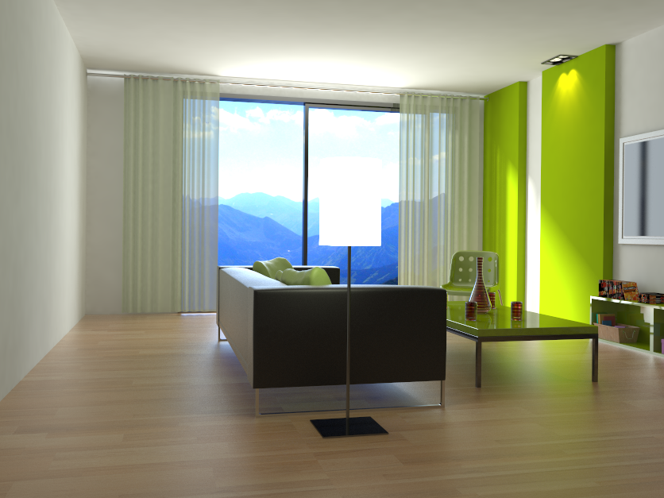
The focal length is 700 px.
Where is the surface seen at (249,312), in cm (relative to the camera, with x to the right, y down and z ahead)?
(-43, 33, 363)

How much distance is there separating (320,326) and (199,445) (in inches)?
33.0

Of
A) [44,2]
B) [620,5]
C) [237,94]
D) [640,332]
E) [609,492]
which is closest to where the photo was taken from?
[609,492]

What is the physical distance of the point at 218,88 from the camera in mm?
7795

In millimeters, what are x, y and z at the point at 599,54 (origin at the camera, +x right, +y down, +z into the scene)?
(2440, -1776, 6355)

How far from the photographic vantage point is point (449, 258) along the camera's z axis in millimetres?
8475

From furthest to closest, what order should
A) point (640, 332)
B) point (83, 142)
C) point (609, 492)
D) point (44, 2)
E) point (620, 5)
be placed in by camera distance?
1. point (83, 142)
2. point (640, 332)
3. point (620, 5)
4. point (44, 2)
5. point (609, 492)

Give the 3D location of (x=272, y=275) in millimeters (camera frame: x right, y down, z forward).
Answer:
(-467, 204, 5503)

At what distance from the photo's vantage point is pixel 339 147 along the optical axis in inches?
570

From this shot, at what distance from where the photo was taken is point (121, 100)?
7.70 m

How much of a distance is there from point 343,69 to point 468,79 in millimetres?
1453

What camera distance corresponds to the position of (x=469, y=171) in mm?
8520

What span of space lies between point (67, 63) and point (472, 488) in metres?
5.16

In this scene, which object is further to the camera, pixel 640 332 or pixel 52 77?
pixel 640 332

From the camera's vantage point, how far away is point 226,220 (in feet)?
46.3

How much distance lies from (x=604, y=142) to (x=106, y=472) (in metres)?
5.22

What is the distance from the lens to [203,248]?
781 cm

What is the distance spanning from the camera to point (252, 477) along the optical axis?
8.56ft

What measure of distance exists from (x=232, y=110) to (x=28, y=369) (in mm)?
10225

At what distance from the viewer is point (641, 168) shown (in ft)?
19.3

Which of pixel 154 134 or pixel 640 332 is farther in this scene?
pixel 154 134

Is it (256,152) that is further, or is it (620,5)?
(256,152)

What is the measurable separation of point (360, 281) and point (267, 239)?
209cm
